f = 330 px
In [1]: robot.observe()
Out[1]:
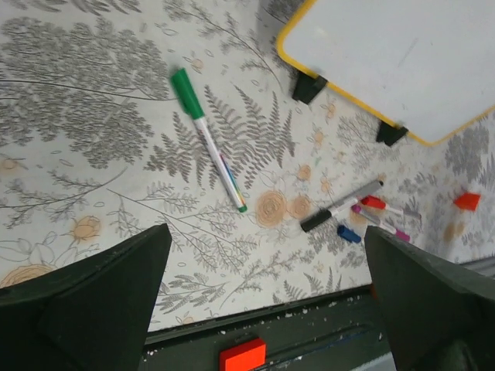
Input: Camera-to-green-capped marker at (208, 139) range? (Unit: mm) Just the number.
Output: 294
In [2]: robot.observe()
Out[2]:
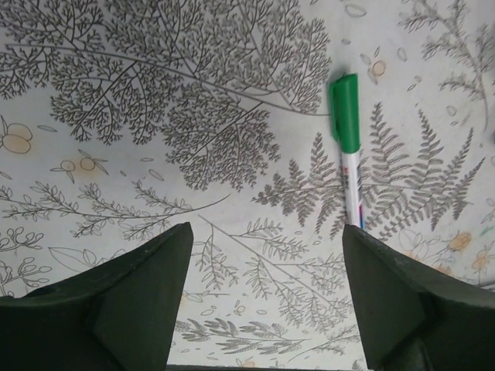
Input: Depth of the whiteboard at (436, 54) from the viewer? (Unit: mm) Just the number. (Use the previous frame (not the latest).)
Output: 313
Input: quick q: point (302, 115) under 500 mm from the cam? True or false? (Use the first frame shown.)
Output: true
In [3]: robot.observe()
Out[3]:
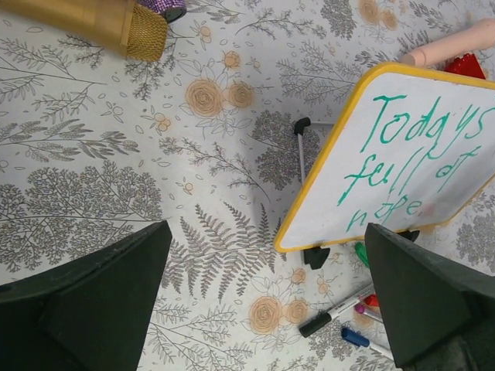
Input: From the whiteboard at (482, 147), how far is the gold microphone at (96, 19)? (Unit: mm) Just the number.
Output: 388
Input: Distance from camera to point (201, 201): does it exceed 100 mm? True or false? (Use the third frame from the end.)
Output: true
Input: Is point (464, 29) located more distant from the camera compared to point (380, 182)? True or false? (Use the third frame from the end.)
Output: false
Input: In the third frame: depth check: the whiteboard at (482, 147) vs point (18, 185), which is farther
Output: whiteboard at (482, 147)
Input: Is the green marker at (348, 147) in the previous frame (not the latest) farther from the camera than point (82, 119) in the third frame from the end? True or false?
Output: false
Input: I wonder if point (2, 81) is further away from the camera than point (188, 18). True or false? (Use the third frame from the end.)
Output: false
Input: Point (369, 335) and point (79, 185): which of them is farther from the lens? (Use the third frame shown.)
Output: point (369, 335)
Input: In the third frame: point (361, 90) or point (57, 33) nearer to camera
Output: point (361, 90)
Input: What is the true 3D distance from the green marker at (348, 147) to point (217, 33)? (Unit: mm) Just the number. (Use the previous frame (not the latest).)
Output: 89
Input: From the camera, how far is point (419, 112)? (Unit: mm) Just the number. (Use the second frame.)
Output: 188
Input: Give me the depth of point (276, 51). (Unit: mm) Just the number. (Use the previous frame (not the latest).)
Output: 160
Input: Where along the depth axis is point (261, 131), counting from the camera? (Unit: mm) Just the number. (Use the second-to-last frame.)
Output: 177
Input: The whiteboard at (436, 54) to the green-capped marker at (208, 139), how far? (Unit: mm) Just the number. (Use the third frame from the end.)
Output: 237
